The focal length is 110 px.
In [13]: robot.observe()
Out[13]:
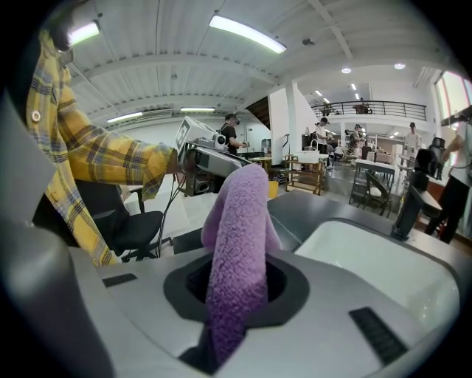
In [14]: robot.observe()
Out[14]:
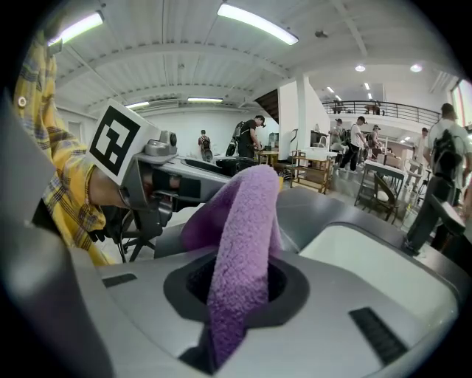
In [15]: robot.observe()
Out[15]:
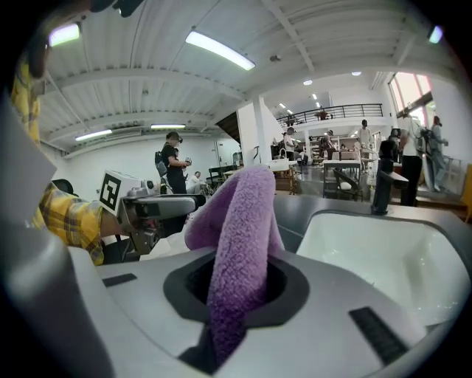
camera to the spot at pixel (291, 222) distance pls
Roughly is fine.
around 28 centimeters
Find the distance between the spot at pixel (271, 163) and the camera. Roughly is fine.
around 213 centimeters
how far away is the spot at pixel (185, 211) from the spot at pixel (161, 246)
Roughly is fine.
around 151 centimeters
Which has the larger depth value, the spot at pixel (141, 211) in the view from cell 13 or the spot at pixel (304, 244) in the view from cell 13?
the spot at pixel (141, 211) in the view from cell 13
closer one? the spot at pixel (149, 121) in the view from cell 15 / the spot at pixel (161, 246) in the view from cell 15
the spot at pixel (161, 246) in the view from cell 15
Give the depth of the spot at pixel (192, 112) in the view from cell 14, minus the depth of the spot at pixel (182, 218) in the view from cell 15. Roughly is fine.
373 centimeters
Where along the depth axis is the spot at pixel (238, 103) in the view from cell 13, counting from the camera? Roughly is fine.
around 355 centimeters
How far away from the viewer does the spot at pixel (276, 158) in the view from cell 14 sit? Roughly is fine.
around 334 centimeters
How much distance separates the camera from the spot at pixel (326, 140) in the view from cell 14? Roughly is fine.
around 189 centimeters
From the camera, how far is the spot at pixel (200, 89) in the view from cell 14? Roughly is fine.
around 270 centimeters
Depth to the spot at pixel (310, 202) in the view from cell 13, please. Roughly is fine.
around 34 centimeters
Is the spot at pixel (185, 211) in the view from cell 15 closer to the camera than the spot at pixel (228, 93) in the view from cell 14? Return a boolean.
true
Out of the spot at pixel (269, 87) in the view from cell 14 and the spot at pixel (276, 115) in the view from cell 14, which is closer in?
the spot at pixel (269, 87) in the view from cell 14
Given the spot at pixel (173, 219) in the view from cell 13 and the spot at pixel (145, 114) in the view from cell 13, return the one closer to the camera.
the spot at pixel (173, 219) in the view from cell 13
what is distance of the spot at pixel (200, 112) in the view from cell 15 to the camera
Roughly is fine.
around 341 centimeters
